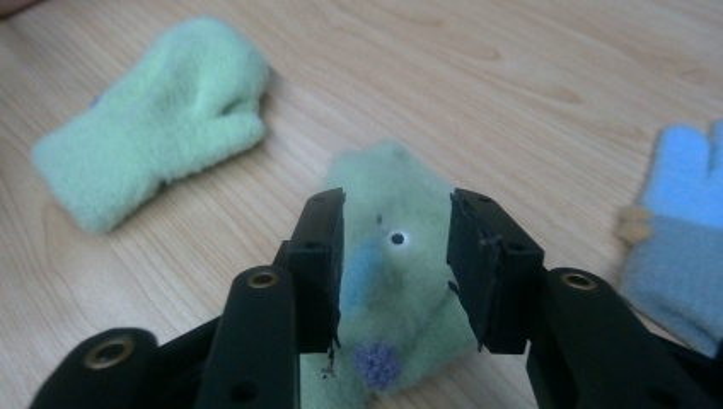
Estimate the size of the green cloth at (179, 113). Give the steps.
True span ≈ 10.8 cm
Endpoints: (67, 208), (255, 50)
Apparent span = √((255 − 67)² + (208 − 50)²) = 246 px
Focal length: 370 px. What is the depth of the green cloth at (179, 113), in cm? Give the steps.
Distance from the camera = focal length × true span ÷ apparent span = 370 × 10.8 ÷ 246 = 16.2 cm
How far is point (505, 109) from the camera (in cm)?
19.3
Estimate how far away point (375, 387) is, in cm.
10.6
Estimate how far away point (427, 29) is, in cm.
22.4
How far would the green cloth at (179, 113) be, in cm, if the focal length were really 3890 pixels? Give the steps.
Distance from the camera = focal length × true span ÷ apparent span = 3890 × 10.8 ÷ 246 = 170.8 cm
